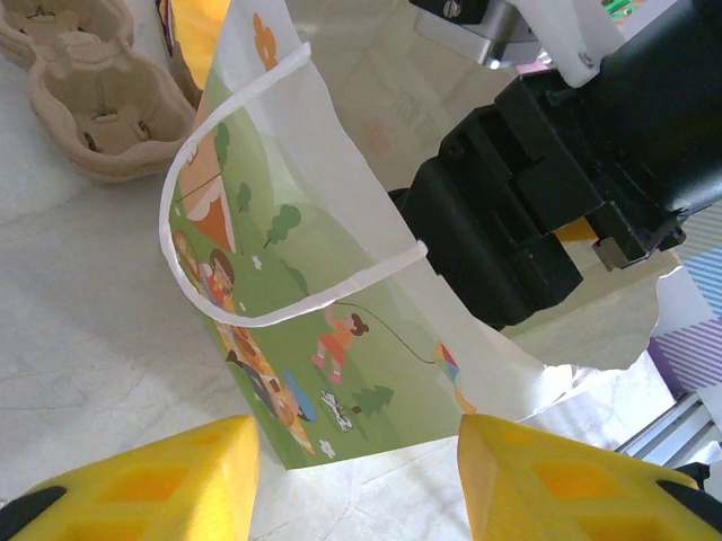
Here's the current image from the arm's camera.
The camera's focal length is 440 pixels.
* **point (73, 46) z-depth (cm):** 33.3
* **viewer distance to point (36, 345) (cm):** 29.5
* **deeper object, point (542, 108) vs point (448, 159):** point (448, 159)
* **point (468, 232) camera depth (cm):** 13.8
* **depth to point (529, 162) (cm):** 12.9
